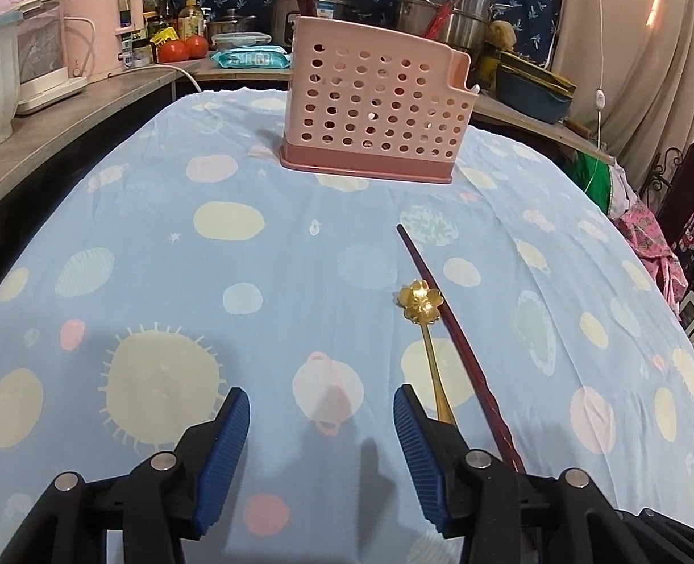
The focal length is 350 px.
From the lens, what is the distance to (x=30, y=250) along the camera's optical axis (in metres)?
0.192

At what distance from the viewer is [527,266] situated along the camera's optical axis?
270 millimetres

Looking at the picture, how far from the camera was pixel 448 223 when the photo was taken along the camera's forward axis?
0.291 meters

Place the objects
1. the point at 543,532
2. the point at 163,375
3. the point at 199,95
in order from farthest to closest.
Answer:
the point at 199,95
the point at 163,375
the point at 543,532

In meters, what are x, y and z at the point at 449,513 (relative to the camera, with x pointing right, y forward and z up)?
(0.023, 0.061, -0.049)

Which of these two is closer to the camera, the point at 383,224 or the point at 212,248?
the point at 212,248

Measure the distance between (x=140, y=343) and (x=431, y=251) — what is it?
207 millimetres

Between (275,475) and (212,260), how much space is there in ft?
0.457

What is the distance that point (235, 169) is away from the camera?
0.982ft

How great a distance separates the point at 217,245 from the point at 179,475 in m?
0.179

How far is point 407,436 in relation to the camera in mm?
100

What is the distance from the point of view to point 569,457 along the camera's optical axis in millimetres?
151

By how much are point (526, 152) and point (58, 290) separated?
2.268 feet

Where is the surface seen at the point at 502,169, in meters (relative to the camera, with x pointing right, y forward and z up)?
(0.217, 0.434, 0.157)

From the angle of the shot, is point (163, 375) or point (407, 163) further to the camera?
point (407, 163)

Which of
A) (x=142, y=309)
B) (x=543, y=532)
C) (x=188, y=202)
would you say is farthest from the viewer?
(x=188, y=202)

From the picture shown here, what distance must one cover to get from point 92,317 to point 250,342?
98mm

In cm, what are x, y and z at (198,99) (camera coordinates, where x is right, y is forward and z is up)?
(-22.9, 46.7, 29.6)

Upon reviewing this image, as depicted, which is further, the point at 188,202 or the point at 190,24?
the point at 190,24

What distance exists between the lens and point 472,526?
57 mm

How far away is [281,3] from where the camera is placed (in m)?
0.734

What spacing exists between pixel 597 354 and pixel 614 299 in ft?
0.316

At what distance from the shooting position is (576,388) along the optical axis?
0.613 ft
